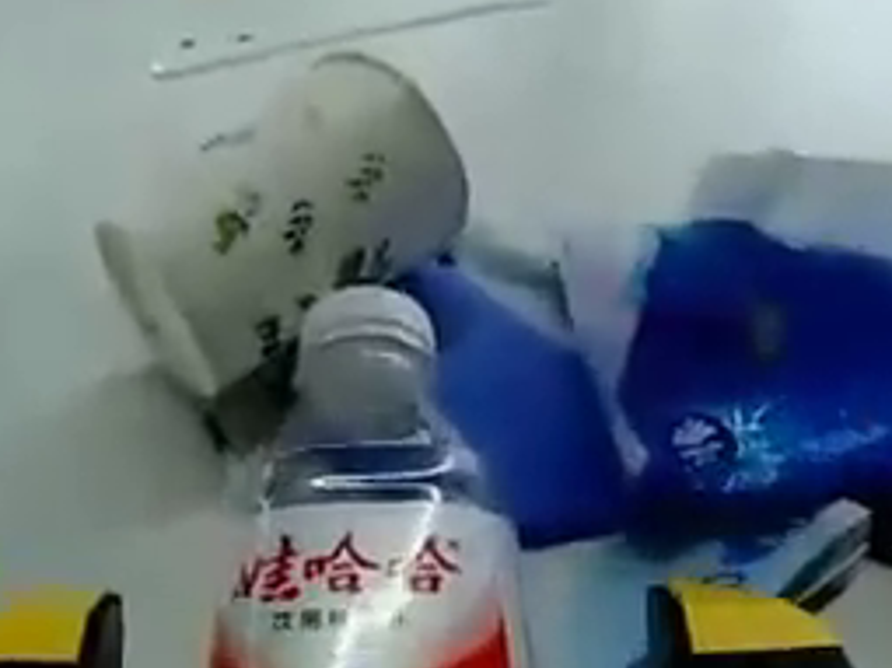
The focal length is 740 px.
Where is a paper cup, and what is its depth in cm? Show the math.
Pixel: (341, 190)
Opposite edges: (228, 133), (331, 287)
Size in pixels = sqrt((331 - 228)^2 + (287 - 133)^2) = 185 px
True size: about 4.6 cm
Distance = focal length * true size / size in pixels = 740 * 4.6 / 185 = 18.4 cm
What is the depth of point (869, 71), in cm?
44.2
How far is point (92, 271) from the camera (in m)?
0.255
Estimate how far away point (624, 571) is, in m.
0.159
